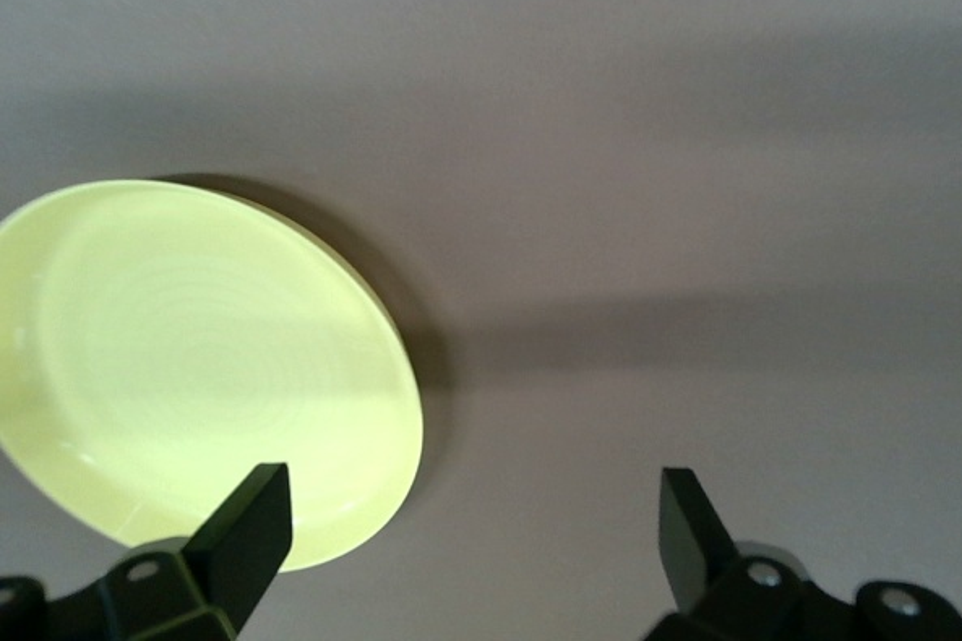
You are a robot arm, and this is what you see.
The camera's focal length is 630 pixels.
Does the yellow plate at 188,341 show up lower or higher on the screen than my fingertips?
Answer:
Higher
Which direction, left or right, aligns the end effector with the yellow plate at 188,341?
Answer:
Left
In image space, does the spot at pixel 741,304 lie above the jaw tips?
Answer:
Yes
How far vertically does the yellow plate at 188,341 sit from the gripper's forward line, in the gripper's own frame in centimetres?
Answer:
1.4 cm up
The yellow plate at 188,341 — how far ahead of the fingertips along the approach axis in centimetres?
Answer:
9.2 cm
